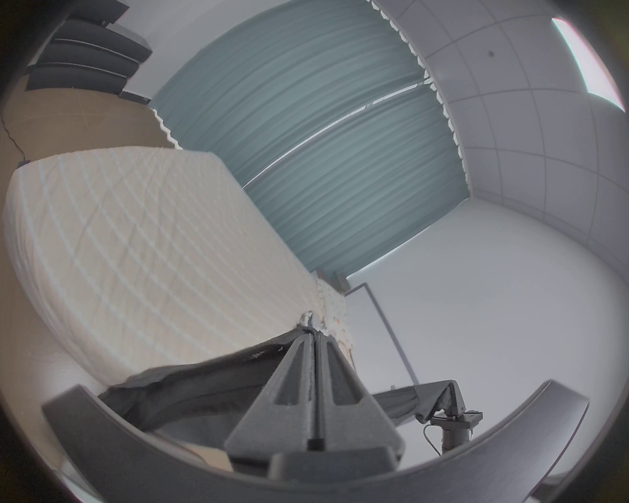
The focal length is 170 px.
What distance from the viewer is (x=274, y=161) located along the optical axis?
1593 millimetres

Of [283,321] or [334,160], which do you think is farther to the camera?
[334,160]

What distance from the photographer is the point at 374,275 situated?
79.84 inches

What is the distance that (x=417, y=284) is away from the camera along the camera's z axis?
1.559m

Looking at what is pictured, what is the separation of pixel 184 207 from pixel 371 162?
5.796 ft

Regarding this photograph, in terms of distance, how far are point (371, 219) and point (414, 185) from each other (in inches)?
27.53

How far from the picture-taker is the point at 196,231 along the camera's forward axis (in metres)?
0.628

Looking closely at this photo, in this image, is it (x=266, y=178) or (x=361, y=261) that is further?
(x=361, y=261)

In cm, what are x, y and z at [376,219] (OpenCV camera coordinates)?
(76.4, -39.1, 198.9)

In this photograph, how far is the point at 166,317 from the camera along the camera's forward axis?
13.69 inches

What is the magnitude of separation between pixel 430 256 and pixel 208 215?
210.6 cm

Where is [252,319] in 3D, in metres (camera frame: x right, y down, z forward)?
(-0.262, 0.289, 0.666)

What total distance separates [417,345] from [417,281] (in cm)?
69.5

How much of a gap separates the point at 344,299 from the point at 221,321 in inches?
65.05

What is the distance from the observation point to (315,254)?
2144mm

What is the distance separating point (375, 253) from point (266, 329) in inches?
73.29

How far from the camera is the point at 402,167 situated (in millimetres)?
1713

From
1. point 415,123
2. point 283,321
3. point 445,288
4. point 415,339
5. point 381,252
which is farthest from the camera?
point 381,252

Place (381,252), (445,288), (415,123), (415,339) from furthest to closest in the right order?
(381,252), (415,123), (445,288), (415,339)

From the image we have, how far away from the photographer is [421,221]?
2049 millimetres

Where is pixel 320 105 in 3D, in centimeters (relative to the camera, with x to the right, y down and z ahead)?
(6.2, -145.6, 136.6)

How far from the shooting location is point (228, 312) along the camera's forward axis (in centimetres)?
57.4
